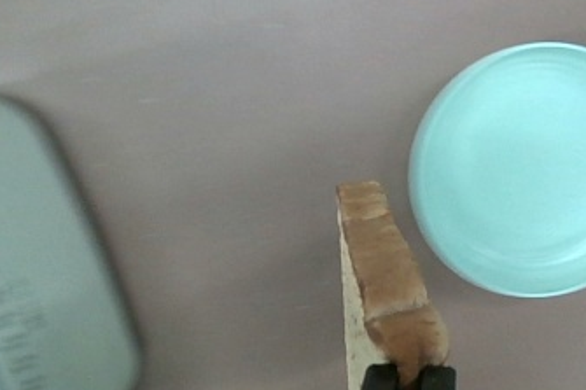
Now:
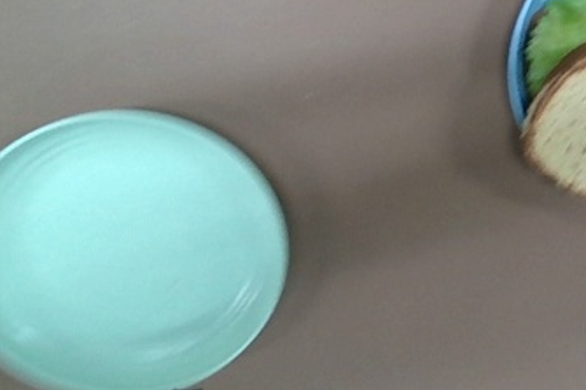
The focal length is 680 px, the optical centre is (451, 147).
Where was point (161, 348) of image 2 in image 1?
[574, 254]
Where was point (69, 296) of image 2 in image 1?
[499, 216]
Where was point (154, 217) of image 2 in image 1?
[558, 138]
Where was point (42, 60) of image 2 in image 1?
[461, 18]
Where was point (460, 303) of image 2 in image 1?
out of view
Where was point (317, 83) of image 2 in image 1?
out of view
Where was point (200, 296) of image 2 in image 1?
out of view
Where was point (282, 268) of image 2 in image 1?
out of view
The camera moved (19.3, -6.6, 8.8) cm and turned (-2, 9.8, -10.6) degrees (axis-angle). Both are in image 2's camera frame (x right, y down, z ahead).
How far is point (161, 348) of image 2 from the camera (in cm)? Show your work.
Same point in image 1: (574, 254)
Lens distortion: small
With the camera's turn undone = (574, 254) rotated by (2, -9.8, 10.6) degrees = (438, 238)
Parallax in x = 438 - 161 = 277 px
Pixels from centre = 438 - 451 = -13 px
Depth = (focal length * move right - pixels from centre * move ahead) / parallax = (680 * 19.3 - (-13) * 8.8) / 277 = (13124 - (-114.4)) / 277 = 13238.4 / 277 = 47.8 cm
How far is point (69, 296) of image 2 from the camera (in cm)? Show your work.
Same point in image 1: (499, 216)
Lens distortion: small
With the camera's turn undone = (499, 216) rotated by (2, -9.8, 10.6) degrees = (372, 189)
Parallax in x = 372 - 69 = 303 px
Pixels from centre = 372 - 451 = -79 px
Depth = (focal length * move right - pixels from centre * move ahead) / parallax = (680 * 19.3 - (-79) * 8.8) / 303 = (13124 - (-695.2)) / 303 = 13819.2 / 303 = 45.6 cm
